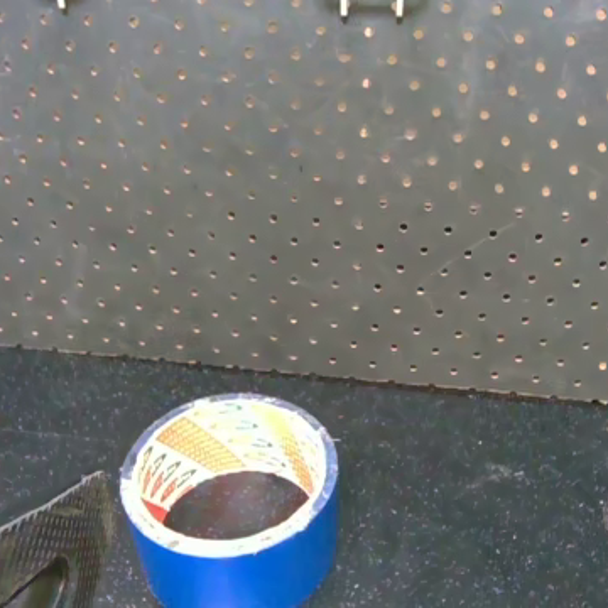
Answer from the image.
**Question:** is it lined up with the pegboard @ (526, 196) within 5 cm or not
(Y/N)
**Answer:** N.

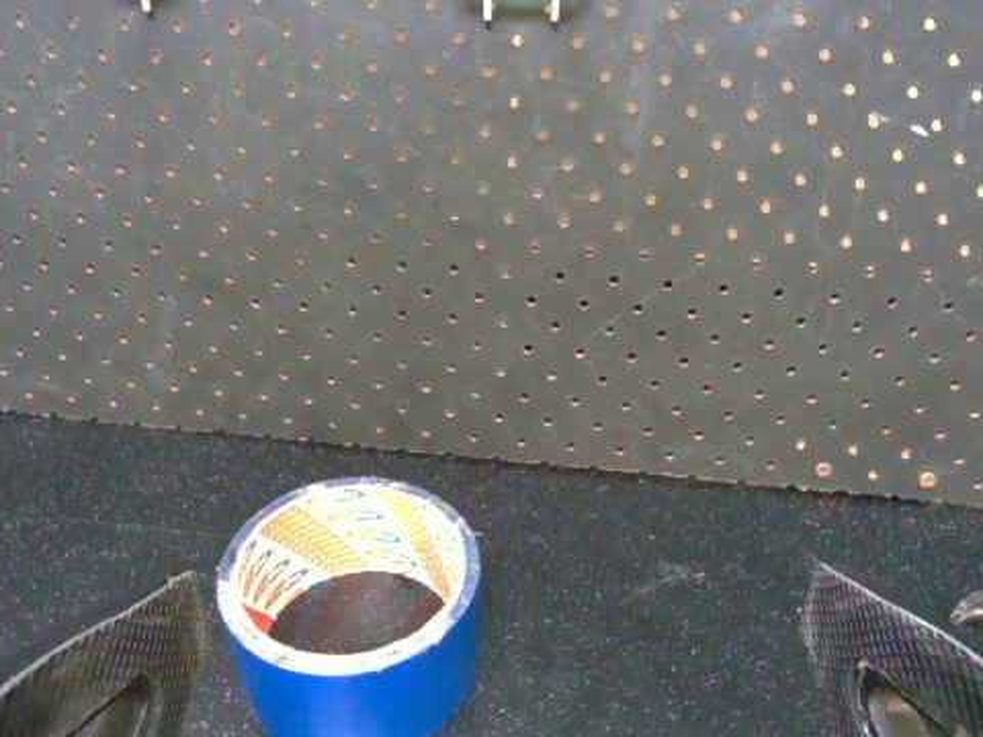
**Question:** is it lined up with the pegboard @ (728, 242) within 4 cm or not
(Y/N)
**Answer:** N.

